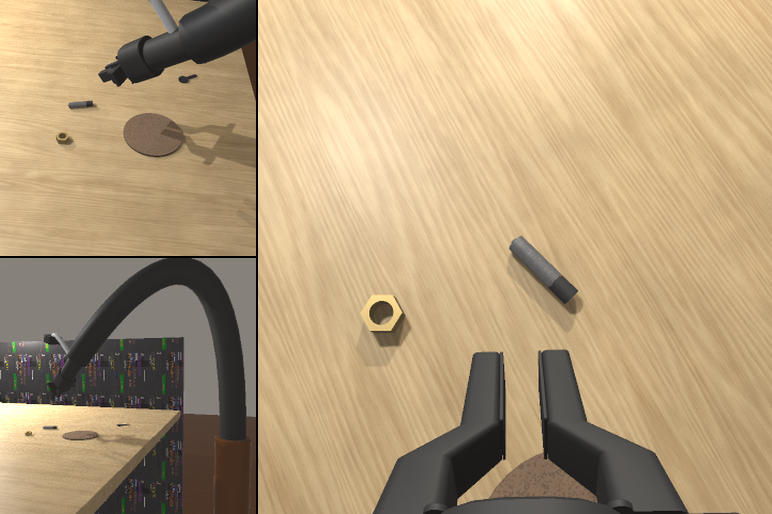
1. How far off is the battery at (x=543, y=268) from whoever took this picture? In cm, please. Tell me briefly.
The camera is 26.5 centimeters from the battery at (x=543, y=268).
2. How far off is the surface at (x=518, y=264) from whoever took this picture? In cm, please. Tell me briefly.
The camera is 27.6 centimeters from the surface at (x=518, y=264).
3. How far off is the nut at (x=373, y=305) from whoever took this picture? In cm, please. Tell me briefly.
The camera is 26.0 centimeters from the nut at (x=373, y=305).
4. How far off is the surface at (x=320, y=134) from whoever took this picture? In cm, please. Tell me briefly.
The camera is 29.5 centimeters from the surface at (x=320, y=134).
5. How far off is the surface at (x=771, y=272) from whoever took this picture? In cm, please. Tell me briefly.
The camera is 28.0 centimeters from the surface at (x=771, y=272).
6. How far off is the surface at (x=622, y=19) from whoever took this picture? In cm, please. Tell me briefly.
The camera is 32.4 centimeters from the surface at (x=622, y=19).
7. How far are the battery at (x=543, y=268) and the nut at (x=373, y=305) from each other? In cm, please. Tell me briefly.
Around 9.3 centimeters.
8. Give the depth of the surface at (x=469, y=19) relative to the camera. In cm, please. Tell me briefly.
The surface at (x=469, y=19) sits about 32.1 centimeters away.
